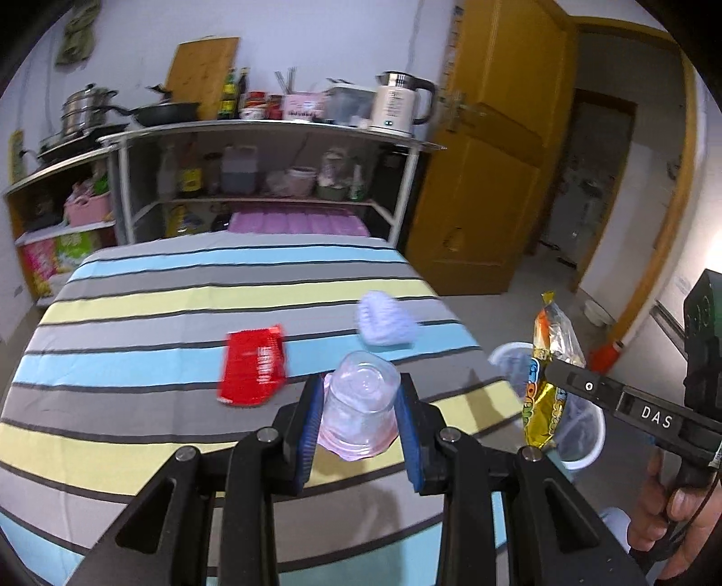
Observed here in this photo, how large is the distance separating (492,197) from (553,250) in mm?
2186

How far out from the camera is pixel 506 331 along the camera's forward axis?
1271 mm

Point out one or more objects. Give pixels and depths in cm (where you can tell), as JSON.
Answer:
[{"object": "foam net", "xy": [384, 322]}, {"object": "red wrapper", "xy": [253, 365], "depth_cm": 23.8}, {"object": "clear plastic cup", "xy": [361, 401]}, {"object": "striped table", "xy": [136, 451]}]

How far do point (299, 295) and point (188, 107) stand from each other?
0.943 metres

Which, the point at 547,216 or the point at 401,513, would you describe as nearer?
the point at 401,513

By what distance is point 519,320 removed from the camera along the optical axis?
138.2 centimetres

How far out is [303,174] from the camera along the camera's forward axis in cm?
105.5

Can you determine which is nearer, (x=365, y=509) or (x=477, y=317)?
(x=365, y=509)

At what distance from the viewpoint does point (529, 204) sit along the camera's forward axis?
3.973ft

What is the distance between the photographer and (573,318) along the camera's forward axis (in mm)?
1581

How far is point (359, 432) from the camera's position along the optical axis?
0.121 m

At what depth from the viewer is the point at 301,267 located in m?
0.391

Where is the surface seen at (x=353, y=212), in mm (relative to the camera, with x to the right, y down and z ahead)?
(-19, -468, 1285)

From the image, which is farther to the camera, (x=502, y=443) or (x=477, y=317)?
(x=477, y=317)

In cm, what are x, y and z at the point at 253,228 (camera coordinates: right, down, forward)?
(-38.0, -29.8, 94.0)

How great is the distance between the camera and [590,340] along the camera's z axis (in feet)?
4.563

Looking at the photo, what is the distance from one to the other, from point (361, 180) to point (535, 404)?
1162 millimetres

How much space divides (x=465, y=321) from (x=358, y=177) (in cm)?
82.8
